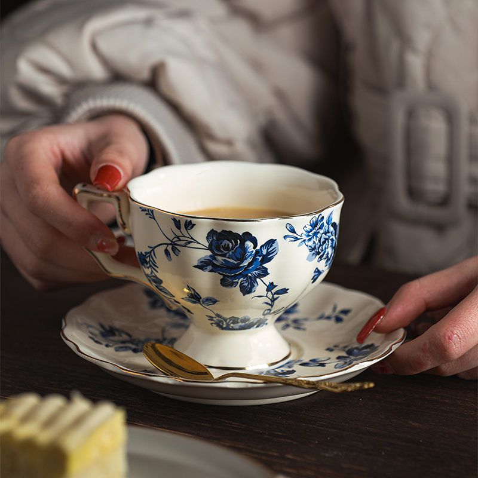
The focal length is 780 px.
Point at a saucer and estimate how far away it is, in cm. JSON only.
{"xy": [298, 325], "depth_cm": 38.2}
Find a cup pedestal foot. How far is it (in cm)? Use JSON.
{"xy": [235, 348], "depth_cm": 33.7}
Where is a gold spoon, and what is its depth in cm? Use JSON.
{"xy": [202, 374], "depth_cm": 30.7}
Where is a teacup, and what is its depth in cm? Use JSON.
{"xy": [227, 249], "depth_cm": 30.5}
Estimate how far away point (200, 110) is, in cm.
56.5
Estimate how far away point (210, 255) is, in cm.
30.7
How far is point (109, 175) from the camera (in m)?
0.376
